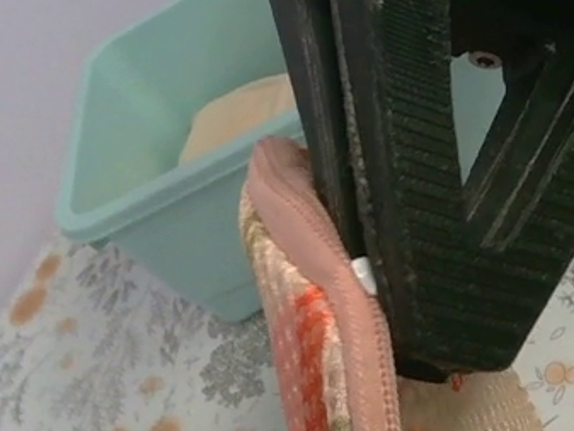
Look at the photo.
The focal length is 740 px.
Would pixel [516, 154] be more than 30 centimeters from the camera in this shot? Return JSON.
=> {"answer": false}
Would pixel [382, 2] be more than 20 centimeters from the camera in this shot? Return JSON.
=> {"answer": false}
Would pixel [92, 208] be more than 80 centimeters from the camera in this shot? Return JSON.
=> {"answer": false}
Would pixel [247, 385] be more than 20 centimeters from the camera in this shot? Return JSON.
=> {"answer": true}
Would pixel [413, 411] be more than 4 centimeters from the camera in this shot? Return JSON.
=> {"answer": true}
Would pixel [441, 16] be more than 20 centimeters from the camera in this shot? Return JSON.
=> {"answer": false}
